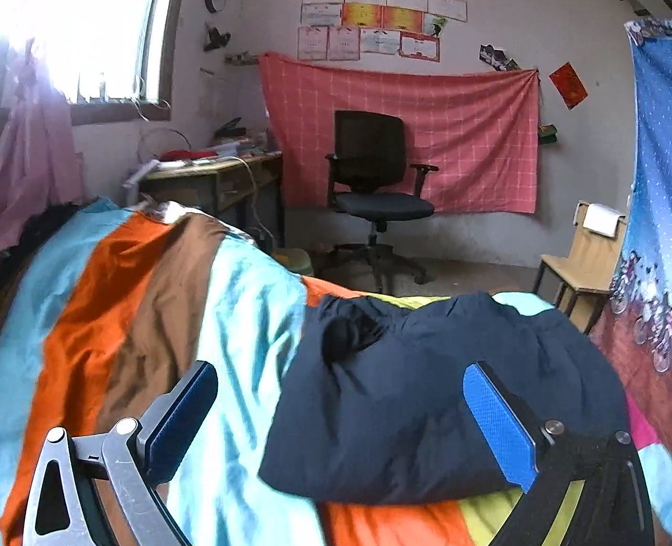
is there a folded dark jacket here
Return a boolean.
true
